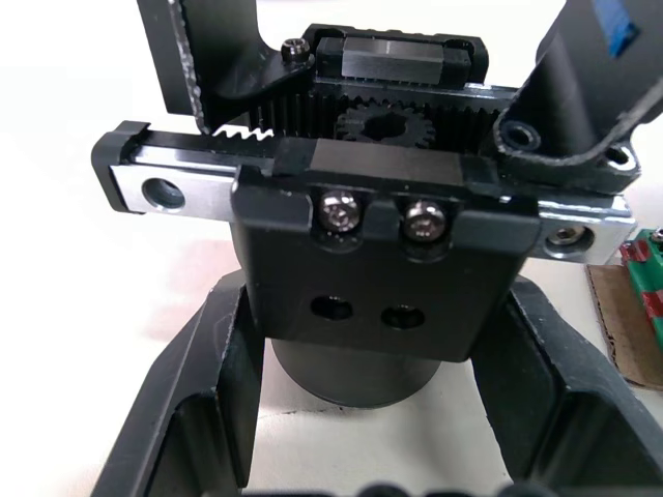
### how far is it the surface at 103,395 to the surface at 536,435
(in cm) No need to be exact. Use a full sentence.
Measured point to point, the surface at 103,395 and the surface at 536,435 are 9 cm apart.

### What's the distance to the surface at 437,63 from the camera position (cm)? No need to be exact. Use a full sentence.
The image puts the surface at 437,63 at a depth of 7 cm.

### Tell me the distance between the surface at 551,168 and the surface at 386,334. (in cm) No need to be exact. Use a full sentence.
Taking depth into account, the surface at 551,168 and the surface at 386,334 are 3 cm apart.

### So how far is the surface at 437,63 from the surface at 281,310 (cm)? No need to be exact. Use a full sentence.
The estimated distance from the surface at 281,310 to the surface at 437,63 is 5 cm.

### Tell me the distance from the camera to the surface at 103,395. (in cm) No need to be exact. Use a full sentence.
In this image, the depth of the surface at 103,395 is roughly 9 cm.

